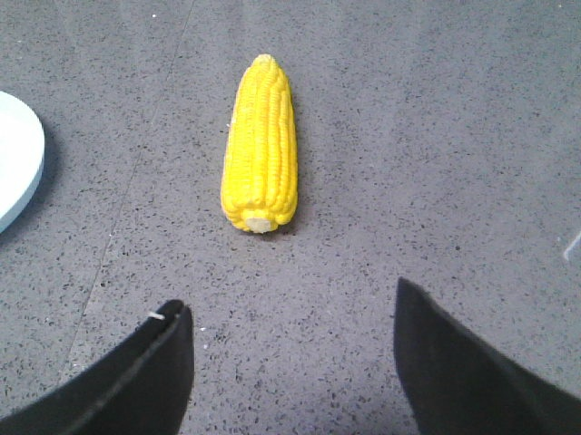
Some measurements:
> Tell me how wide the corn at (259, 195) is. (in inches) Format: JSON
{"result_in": 1.9}
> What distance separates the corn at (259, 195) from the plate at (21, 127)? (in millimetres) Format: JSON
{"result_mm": 208}
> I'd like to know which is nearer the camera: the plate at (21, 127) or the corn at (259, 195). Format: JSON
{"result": "corn"}
